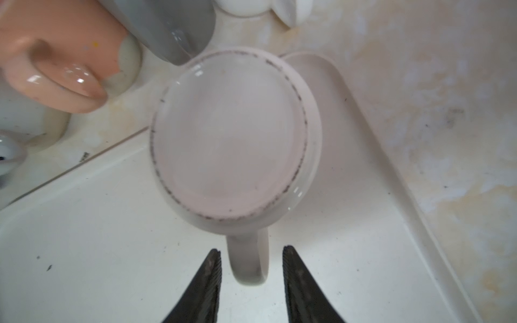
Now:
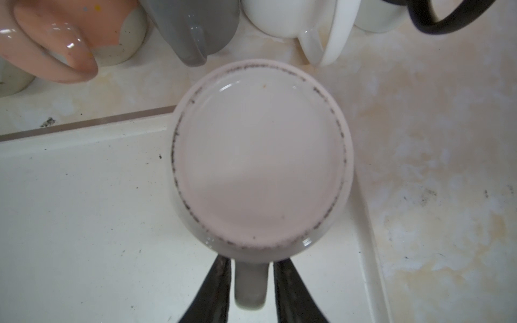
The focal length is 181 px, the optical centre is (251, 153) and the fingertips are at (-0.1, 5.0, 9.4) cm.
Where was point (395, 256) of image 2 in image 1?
[432, 188]
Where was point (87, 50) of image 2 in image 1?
[96, 82]
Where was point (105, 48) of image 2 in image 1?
[110, 77]
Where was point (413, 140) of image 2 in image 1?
[420, 64]
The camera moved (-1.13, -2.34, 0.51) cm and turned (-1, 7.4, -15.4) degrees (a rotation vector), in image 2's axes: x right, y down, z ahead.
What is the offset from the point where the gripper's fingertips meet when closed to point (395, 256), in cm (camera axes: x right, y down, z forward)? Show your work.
Match in image 1: (432, 188)
Lens distortion: small, but non-square pixels can throw off triangulation
Depth by eye ≈ 14.6 cm
Right of the camera ≈ 11.7 cm
Down from the camera ≈ 7.8 cm
From the fingertips = (right, down, depth) - fingertips = (11.7, 7.8, 14.6) - (-0.1, 5.0, 9.4) = (11.8, 2.8, 5.2) cm
Is that point where the fingertips would close? no
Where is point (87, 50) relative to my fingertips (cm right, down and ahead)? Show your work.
Match in image 1: (96, 82)
Lens distortion: small
Without the rotation = (96, 82) rotated by (1, -7.4, 15.4) degrees = (79, 22)
Disparity in y = 22 - 50 = -28 px
Pixels from centre = 22 - 153 = -131 px
Depth = (focal length · move down - pixels from centre · move ahead) / disparity = (181 · (-2.34) - (-131) · 0.51) / (-28) = (-423.54 - (-66.81)) / (-28) = -356.73 / (-28) = 12.7 cm
Right of the camera ≈ -11.5 cm
Down from the camera ≈ -6.7 cm
From the fingertips = (right, down, depth) - fingertips = (-11.5, -6.7, 12.7) - (-0.1, 5.0, 9.4) = (-11.4, -11.7, 3.3) cm
Is that point where the fingertips would close? no
